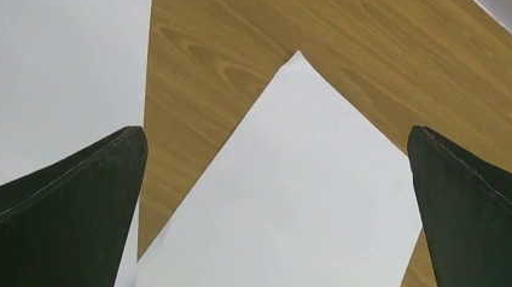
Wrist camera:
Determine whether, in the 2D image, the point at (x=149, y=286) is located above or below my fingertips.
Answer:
below
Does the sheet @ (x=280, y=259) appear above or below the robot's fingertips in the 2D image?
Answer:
below
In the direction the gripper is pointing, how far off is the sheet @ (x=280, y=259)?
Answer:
51 millimetres
